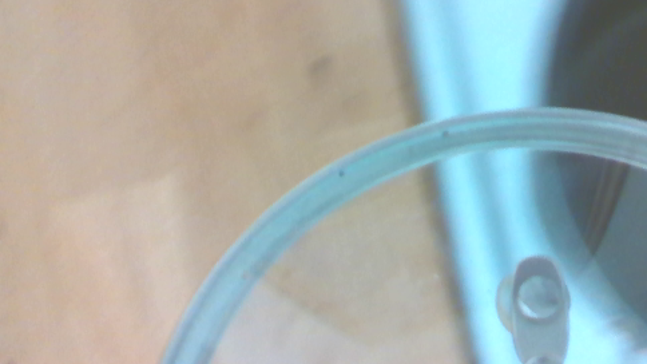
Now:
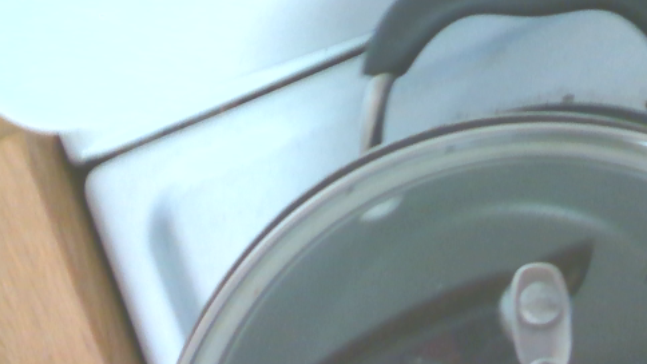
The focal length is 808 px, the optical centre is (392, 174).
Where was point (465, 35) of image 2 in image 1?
out of view
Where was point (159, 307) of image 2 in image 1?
[431, 38]
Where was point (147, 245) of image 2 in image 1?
out of view
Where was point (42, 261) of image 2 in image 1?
out of view
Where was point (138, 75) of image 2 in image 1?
out of view
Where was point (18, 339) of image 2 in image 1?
[327, 33]
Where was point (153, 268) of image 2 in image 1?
[431, 6]
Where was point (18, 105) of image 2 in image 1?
out of view
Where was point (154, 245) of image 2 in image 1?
out of view
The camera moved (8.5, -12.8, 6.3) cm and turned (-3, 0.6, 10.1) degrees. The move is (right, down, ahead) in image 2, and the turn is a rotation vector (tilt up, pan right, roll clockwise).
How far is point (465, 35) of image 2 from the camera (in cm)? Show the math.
In image 1: out of view, so can't triangulate
Depth ≈ 29.4 cm
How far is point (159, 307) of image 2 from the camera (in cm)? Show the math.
In image 1: (431, 38)
Lens distortion: small
Corrected for the turn = (431, 38) rotated by (3, -0.6, -10.1) degrees = (394, -10)
Disparity in y = -10 − 307 = -317 px
Pixels from centre = -10 − 174 = -184 px
Depth = (focal length × move down − pixels from centre × move ahead) ÷ disparity = (808 × (-12.8) − (-184) × 6.3) ÷ (-317) = (-10342.4 − (-1159.2)) ÷ (-317) = -9183.2 ÷ (-317) = 29.0 cm
